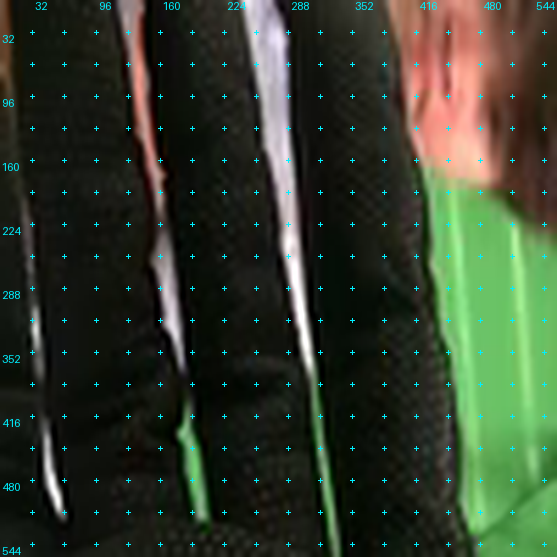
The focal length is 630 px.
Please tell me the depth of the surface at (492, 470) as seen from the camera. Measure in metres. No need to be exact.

1.4 metres

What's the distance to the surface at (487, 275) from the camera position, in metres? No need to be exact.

1.4 metres

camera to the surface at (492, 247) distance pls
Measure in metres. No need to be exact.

1.4 metres

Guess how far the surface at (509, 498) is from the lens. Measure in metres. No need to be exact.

1.4 metres

